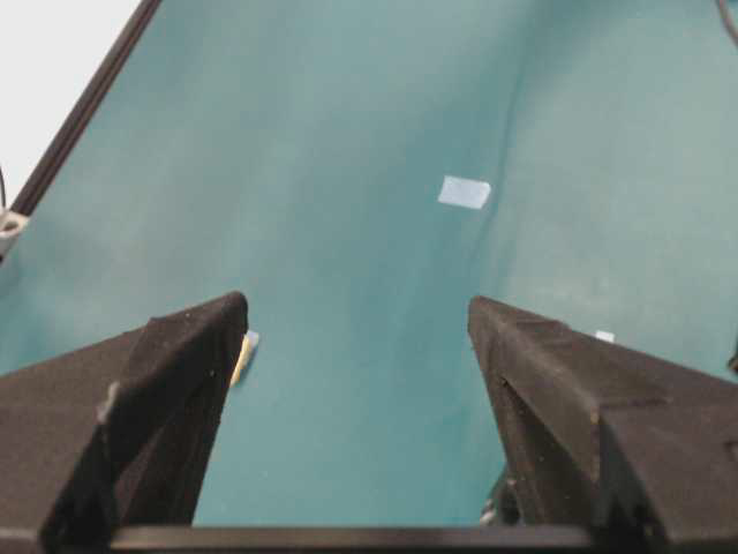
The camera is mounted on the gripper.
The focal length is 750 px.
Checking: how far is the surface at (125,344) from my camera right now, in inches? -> Approx. 4.1 in.
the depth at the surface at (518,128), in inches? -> Approx. 17.6 in.
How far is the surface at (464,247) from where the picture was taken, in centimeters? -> Approx. 41.2 cm.
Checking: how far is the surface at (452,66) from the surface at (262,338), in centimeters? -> Approx. 21.0 cm.
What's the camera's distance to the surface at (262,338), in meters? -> Approx. 0.380 m.
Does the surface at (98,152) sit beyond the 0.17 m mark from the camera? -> Yes.
